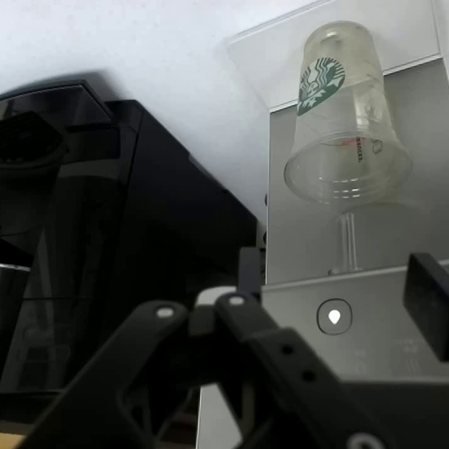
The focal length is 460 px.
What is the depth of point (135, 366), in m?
0.095
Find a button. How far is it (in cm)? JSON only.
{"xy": [335, 315], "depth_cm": 26.6}
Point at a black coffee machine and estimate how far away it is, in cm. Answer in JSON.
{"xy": [102, 228], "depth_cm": 44.2}
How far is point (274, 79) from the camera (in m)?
0.456
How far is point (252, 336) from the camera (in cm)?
10.1
